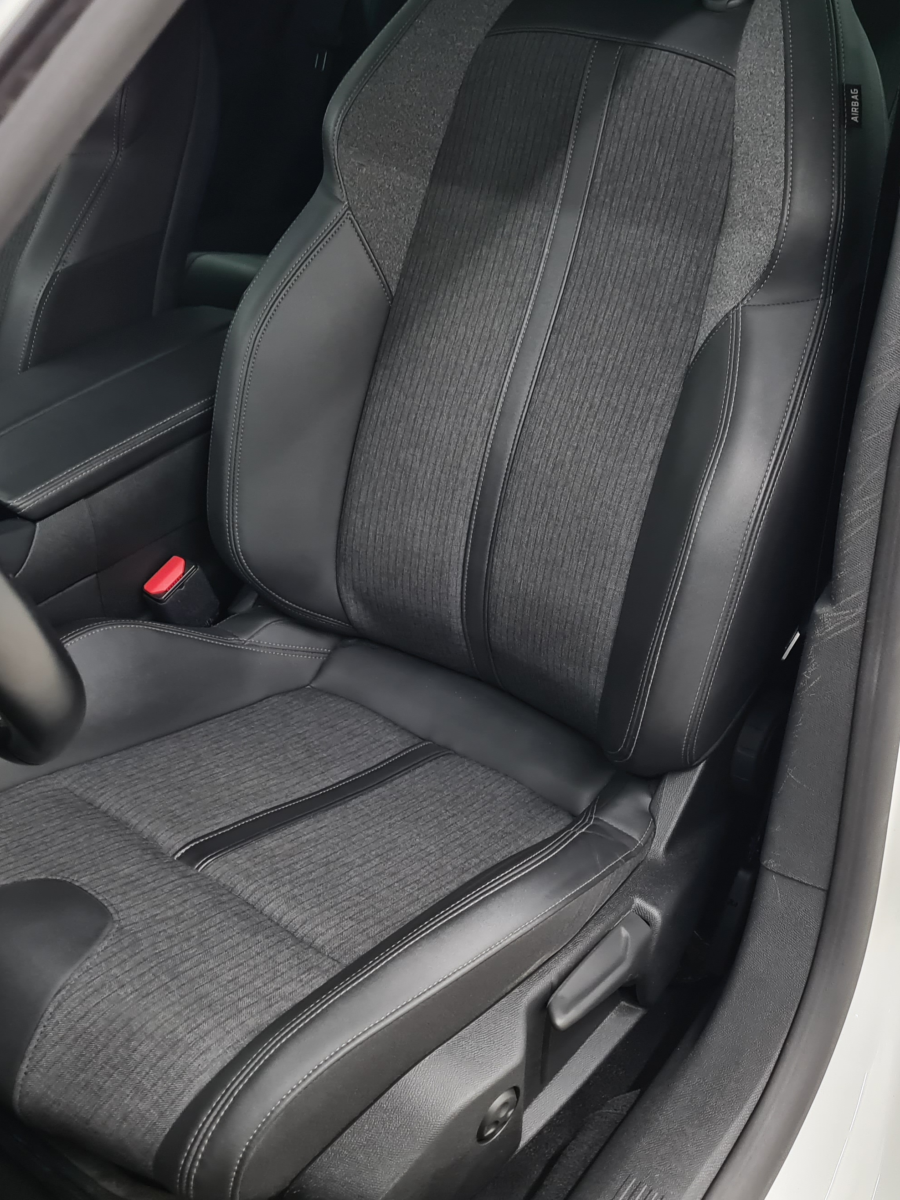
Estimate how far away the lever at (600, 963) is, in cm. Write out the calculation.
Opposite edges: (552, 1022), (650, 925)
True span: about 10.1 cm
Span in the image = sqrt((650 - 552)^2 + (1022 - 925)^2) = 138 px
Focal length: about 1380 px
Depth = focal length * true span / span in the image = 1380 * 10.1 / 138 = 101.0 cm
